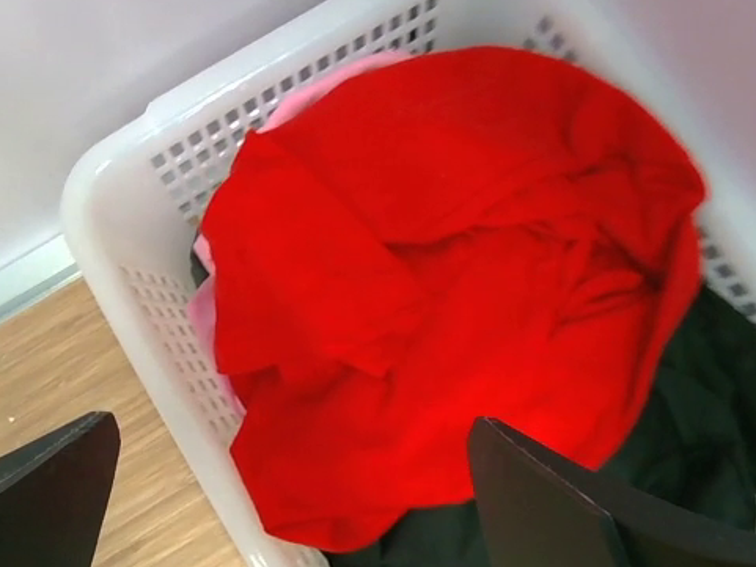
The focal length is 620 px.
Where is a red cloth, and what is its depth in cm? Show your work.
Pixel: (456, 244)
Endpoints: (217, 359), (703, 196)
Apparent size = sqrt((703 - 217)**2 + (359 - 196)**2) = 513 px
True size ~ 22.6 cm
Depth = focal length * true size / apparent size = 620 * 22.6 / 513 = 27.3 cm
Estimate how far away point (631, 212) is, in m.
0.276
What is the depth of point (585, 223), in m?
0.261
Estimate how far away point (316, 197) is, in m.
0.246
